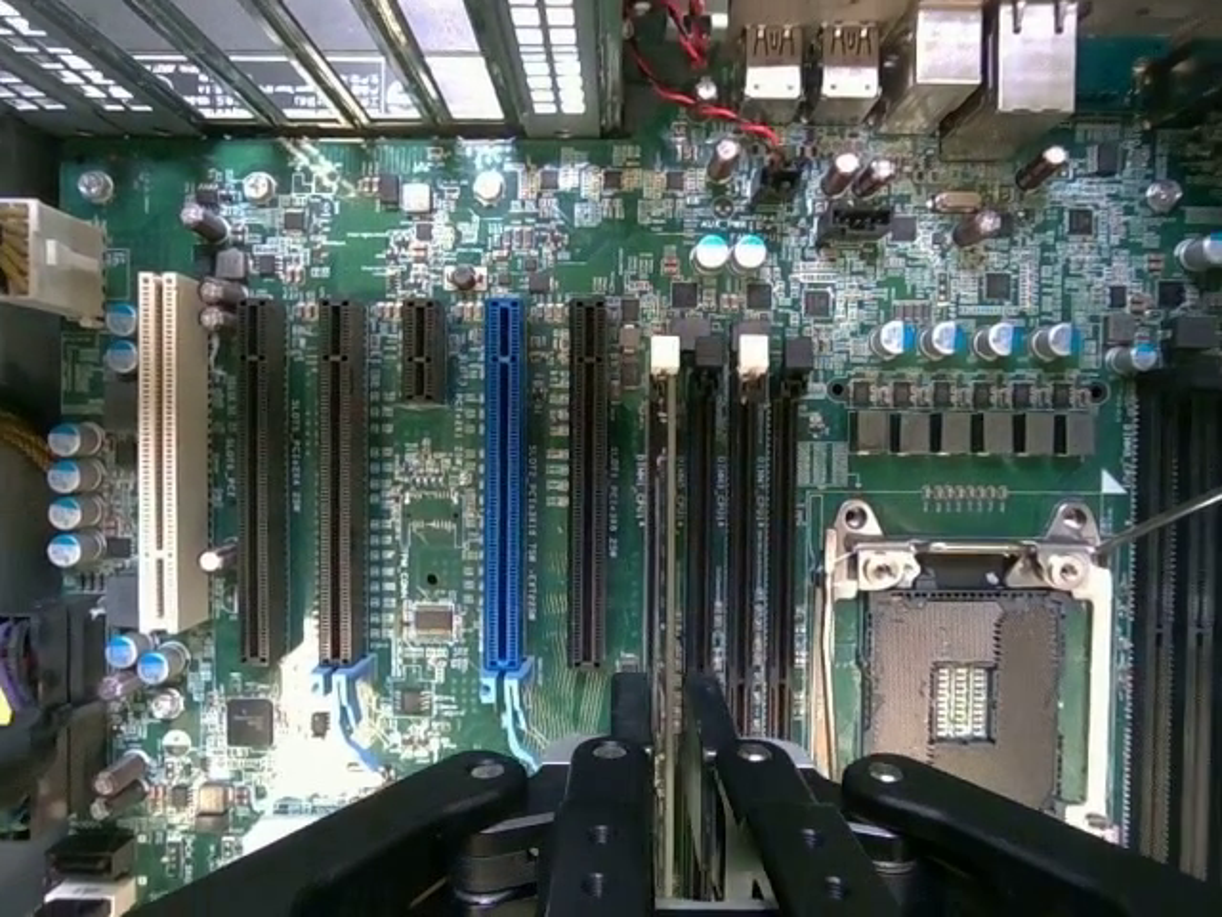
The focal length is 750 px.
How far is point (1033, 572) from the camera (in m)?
0.19
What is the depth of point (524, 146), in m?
0.19
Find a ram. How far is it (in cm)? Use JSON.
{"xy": [667, 572], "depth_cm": 18.6}
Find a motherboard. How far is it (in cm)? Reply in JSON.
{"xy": [442, 572], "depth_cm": 19.1}
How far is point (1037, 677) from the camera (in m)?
0.19
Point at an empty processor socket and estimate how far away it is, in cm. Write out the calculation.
Position in the image: (955, 671)
Edge pixels: (868, 689), (1057, 700)
Size in pixels = √((1057 - 868)² + (700 - 689)²) = 189 px
Physical size ≈ 4.9 cm
Depth = focal length · physical size / size in pixels = 750 · 4.9 / 189 = 19.4 cm
